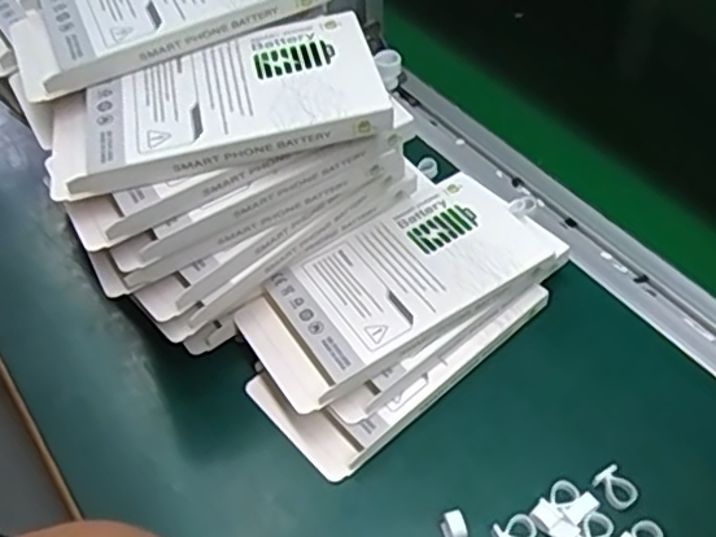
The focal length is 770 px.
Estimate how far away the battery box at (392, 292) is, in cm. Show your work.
Opposite edges: (300, 340), (506, 204)
Real size ≈ 12.7 cm
Apparent size = √((506 − 300)² + (340 − 204)²) = 247 px
Depth = focal length × real size ÷ apparent size = 770 × 12.7 ÷ 247 = 39.6 cm
